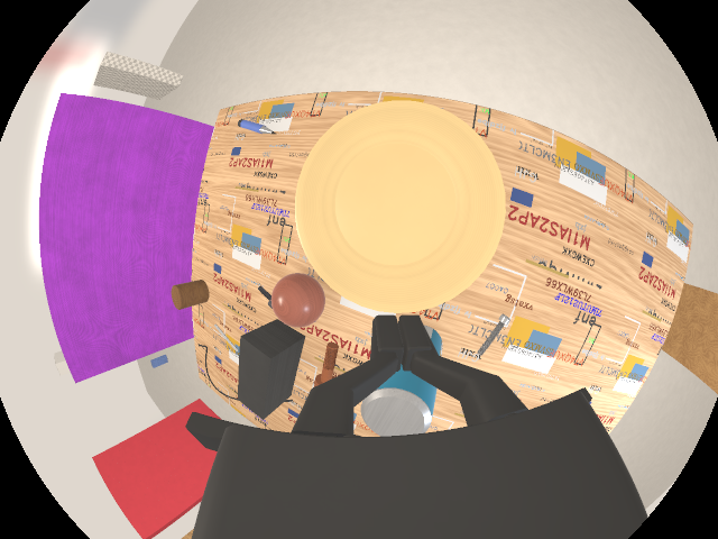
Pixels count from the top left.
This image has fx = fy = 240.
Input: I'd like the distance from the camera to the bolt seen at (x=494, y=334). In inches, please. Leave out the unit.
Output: 8.8
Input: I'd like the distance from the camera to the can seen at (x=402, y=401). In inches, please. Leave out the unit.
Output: 5.4
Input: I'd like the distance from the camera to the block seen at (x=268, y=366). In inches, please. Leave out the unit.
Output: 10.3
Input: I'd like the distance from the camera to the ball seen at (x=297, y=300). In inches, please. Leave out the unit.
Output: 9.8
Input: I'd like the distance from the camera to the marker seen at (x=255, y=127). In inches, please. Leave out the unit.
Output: 11.8
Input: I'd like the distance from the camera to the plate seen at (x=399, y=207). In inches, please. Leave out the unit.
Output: 9.9
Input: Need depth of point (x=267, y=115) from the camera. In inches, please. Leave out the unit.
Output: 12.0
